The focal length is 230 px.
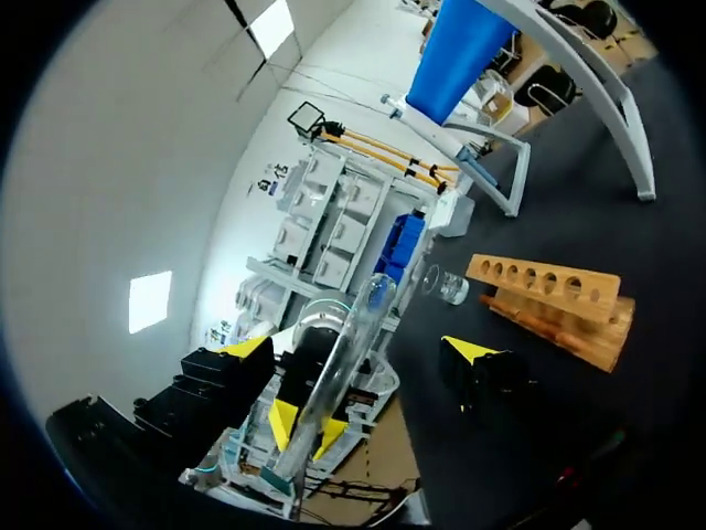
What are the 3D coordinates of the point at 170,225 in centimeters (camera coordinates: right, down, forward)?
(-175.5, -30.2, 164.6)

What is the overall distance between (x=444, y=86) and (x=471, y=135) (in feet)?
9.21

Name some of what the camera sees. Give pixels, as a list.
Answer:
- rack (552, 292)
- tube (355, 332)
- small clear glass vessel (444, 287)

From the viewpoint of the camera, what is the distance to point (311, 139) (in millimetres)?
1607

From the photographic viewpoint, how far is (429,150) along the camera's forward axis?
7.642 ft

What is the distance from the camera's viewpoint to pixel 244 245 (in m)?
2.42

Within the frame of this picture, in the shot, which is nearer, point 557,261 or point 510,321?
point 557,261

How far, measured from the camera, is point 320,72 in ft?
7.38

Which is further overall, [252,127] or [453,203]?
[252,127]

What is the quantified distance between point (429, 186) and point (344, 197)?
2.405 ft

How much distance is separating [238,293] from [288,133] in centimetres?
182.0

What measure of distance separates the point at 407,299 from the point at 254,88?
2.76 m

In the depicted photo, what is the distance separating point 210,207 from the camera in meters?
2.17

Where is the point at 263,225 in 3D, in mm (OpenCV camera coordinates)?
(-1038, -355, 2399)

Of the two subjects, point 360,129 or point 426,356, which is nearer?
point 426,356

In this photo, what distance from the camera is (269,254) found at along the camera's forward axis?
2.42 meters

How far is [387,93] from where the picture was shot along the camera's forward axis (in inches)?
89.89

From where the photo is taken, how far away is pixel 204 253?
2400mm
